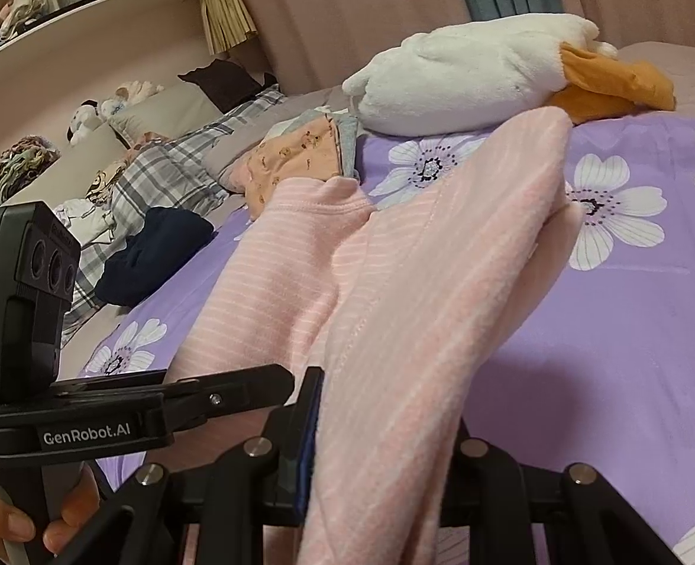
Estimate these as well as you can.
Guess how far point (456, 509) is from the lens.
(A) 2.6 inches
(B) 4.0 inches
=> A
Distance from point (309, 100) to point (456, 509)?
(A) 29.9 inches
(B) 112.4 inches
(C) 58.0 inches
=> C
What's the spatial distance between point (302, 116) and point (584, 436)?
(A) 72.6 inches
(B) 32.3 inches
(C) 48.4 inches
=> B
Ranking point (398, 73) and point (584, 436) by distance from the camera, which comes out farther?
(A) point (584, 436)
(B) point (398, 73)
=> B
From this vantage point, how far off is point (309, 100)?
(A) 51.6 inches
(B) 159.5 inches
(C) 90.7 inches
(D) 29.3 inches
=> A
